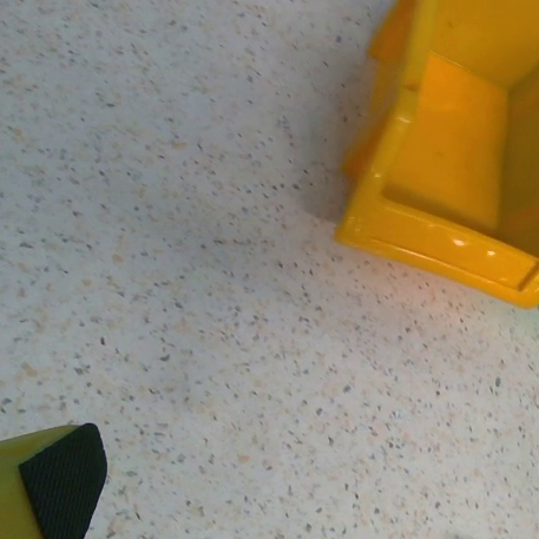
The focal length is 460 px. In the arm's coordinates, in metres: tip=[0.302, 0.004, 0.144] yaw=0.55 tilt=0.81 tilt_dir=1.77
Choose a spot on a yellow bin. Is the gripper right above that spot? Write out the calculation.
Yellow bin: pixel (480, 164)
Going straight down, the gripper lands at: (227, 427)
Error right in the picture ~ 0.155 m
Error up in the picture ~ 0.164 m
Picture right, in the arm's axes = (cos(yaw), sin(yaw)) = (cos(0.55), sin(0.55)) = (0.853, 0.523)
Picture up, in the arm's axes = (-sin(yaw), cos(yaw)) = (-0.523, 0.853)
Move = error right * picture right + error up * picture up = 0.155 * (0.853, 0.523) + 0.164 * (-0.523, 0.853) = (0.046, 0.221) m
Goal = tip + move = (0.302, 0.004) + (0.046, 0.221) = (0.348, 0.225) m
Length of the move = sqrt(0.046**2 + 0.221**2) = 0.226 m
Lined up (within 0.02 m)? 0.226 >= 0.02, so no
